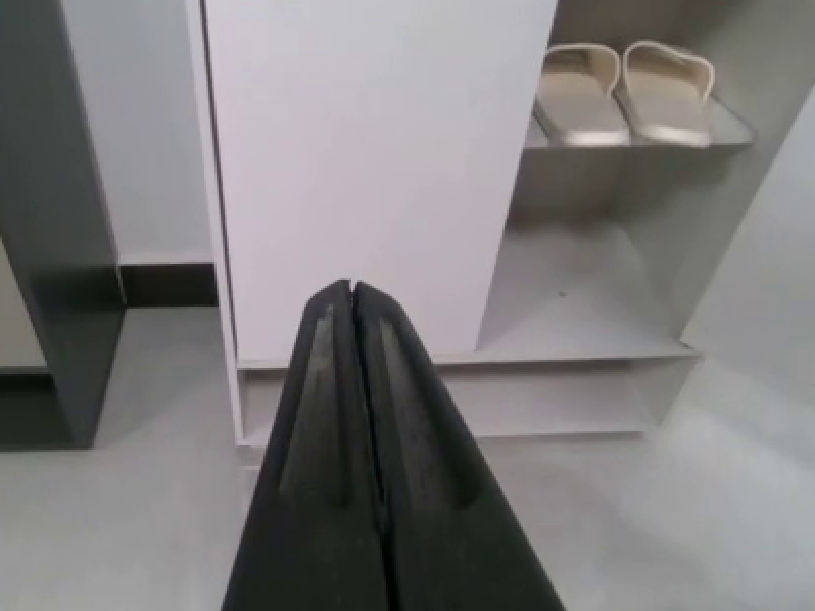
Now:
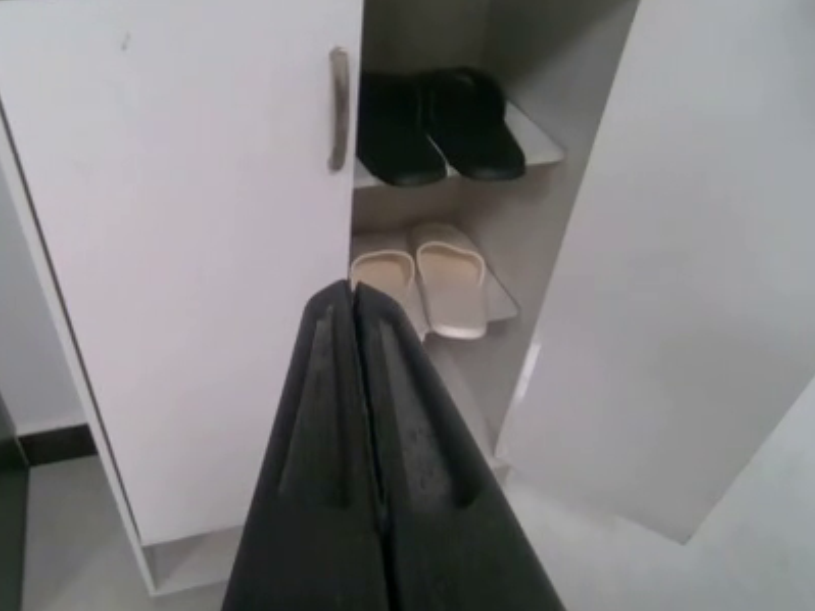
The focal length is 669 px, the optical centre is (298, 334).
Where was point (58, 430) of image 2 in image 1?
[162, 267]
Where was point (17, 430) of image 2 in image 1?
[120, 258]
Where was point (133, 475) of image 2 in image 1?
[243, 260]
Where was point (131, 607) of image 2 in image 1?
[214, 456]
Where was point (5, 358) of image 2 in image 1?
[118, 164]
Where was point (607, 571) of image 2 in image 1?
[807, 520]
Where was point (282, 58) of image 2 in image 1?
out of view
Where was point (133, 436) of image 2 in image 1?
[252, 199]
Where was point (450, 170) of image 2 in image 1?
out of view
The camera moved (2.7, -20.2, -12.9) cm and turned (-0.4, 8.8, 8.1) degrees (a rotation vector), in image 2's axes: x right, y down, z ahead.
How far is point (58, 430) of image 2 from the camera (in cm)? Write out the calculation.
Same point in image 1: (162, 267)
Lens distortion: small
Corrected for the turn = (162, 267) rotated by (0.4, -8.8, -8.1) degrees = (42, 287)
Disparity in y = 287 - 430 = -143 px
Pixels from centre = 287 - 334 = -47 px
Depth = (focal length * move down - pixels from centre * move ahead) / disparity = (669 * (-20.2) - (-47) * (-12.9)) / (-143) = (-13513.8 - 606.3) / (-143) = -14120.1 / (-143) = 98.7 cm
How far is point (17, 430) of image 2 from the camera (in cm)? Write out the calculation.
Same point in image 1: (120, 258)
Lens distortion: small
Corrected for the turn = (120, 258) rotated by (0.4, -8.8, -8.1) degrees = (-6, 284)
Disparity in y = 284 - 430 = -146 px
Pixels from centre = 284 - 334 = -50 px
Depth = (focal length * move down - pixels from centre * move ahead) / disparity = (669 * (-20.2) - (-50) * (-12.9)) / (-146) = (-13513.8 - 645) / (-146) = -14158.8 / (-146) = 97.0 cm
